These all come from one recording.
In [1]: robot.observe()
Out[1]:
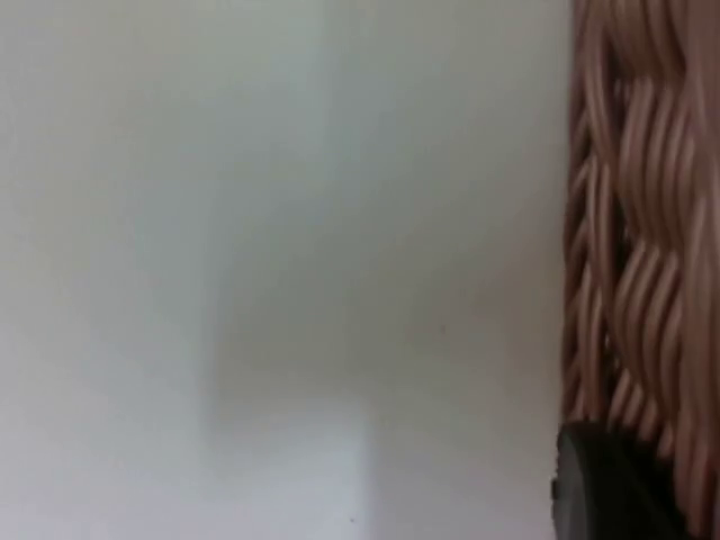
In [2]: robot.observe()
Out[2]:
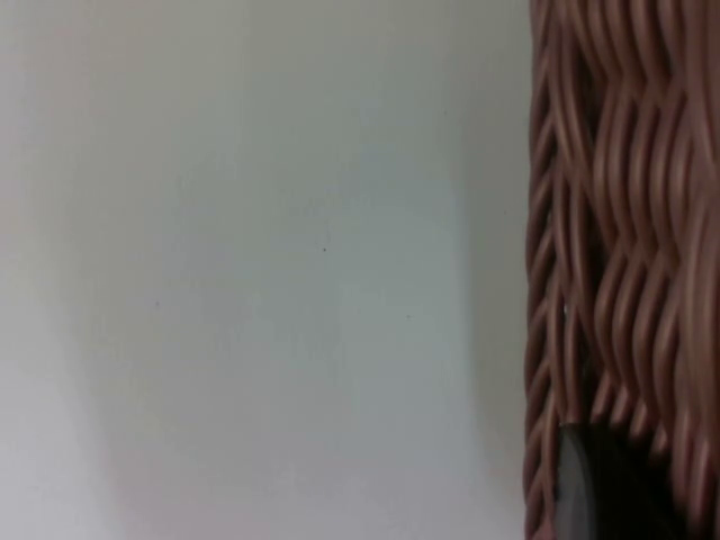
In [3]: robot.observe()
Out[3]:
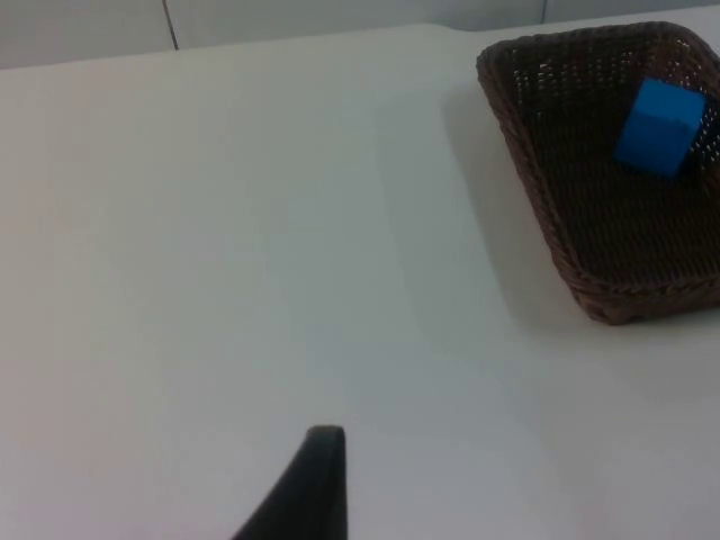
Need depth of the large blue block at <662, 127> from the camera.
~526 mm
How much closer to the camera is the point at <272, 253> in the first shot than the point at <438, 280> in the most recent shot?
387 mm
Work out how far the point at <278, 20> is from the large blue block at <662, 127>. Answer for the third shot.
~400 mm
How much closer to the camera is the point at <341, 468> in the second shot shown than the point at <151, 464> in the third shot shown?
157 mm
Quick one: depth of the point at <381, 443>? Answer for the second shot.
~275 mm
